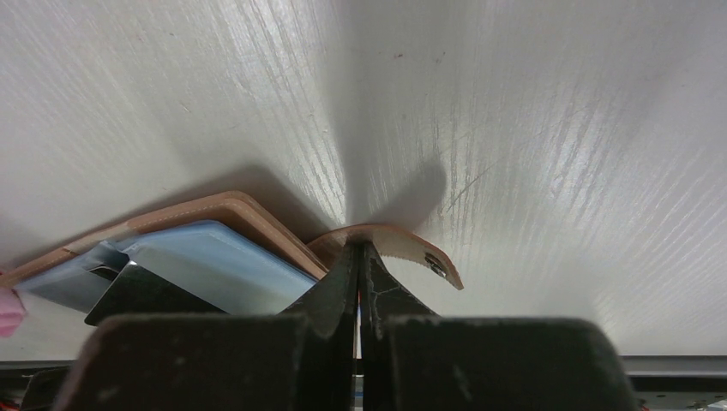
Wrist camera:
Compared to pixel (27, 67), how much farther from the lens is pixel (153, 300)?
6.8 cm
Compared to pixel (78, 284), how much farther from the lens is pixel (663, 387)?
11.7 cm
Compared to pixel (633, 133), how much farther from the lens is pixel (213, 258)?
4.2 cm
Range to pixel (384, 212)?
13.1 cm
